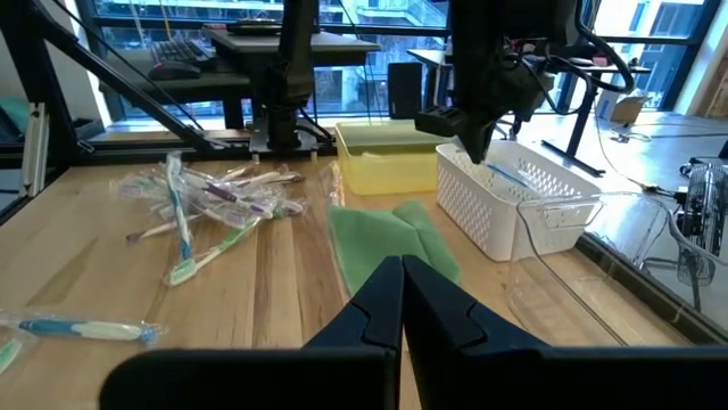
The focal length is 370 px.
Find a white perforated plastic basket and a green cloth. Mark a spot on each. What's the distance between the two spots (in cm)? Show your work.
White perforated plastic basket: pixel (479, 197), depth: about 43.8 cm
Green cloth: pixel (375, 234), depth: about 45.0 cm
Offset in the image plane: about 13.0 cm
Depth offset = 45.0 - 43.8 = 1.2 cm
Total distance = sqrt(offset in the image plane^2 + depth offset^2) = sqrt(13.0^2 + 1.2^2) = 13.1 cm
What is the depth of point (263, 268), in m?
0.415
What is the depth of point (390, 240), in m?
0.437
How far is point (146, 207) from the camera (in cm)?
51.2
